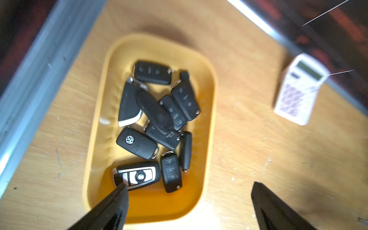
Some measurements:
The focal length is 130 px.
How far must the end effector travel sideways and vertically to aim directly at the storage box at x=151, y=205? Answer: left by 2.4 inches, down by 5.3 inches
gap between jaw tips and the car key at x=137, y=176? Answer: around 6.4 inches
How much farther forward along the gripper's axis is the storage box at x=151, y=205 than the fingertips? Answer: around 2.7 inches
